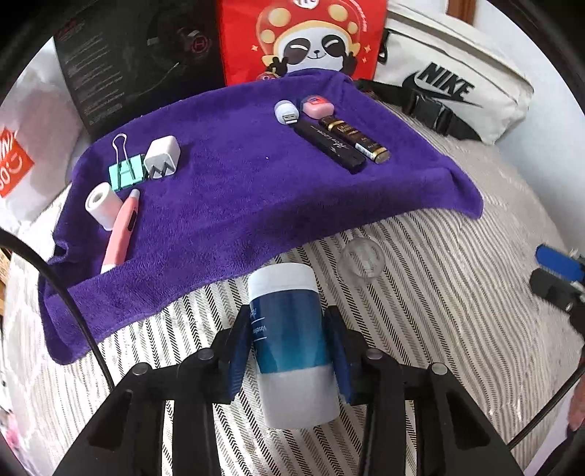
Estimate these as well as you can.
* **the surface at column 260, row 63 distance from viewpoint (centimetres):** 20.4
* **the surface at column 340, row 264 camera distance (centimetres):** 14.0
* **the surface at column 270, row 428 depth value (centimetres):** 9.4
